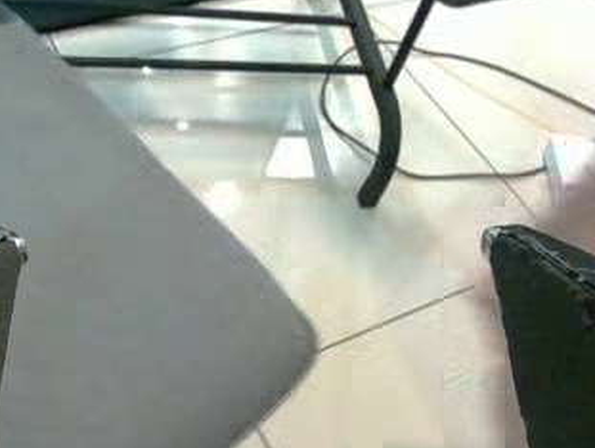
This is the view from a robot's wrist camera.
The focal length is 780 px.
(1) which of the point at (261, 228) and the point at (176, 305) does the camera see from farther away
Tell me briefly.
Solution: the point at (261, 228)
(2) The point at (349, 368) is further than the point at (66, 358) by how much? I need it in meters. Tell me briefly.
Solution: Approximately 0.470 meters.
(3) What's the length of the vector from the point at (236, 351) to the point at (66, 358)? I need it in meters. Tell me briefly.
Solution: Somewhere around 0.120 meters.
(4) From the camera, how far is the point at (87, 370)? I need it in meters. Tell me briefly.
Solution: It's 0.497 meters away.
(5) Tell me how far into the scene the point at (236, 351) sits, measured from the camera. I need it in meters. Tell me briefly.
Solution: I'd estimate 0.554 meters.
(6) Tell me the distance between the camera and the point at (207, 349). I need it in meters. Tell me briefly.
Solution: About 0.544 meters.
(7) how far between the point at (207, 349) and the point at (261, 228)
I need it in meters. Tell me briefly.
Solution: Looks like 0.511 meters.
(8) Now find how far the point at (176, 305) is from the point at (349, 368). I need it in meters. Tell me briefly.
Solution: Estimated: 0.455 meters.
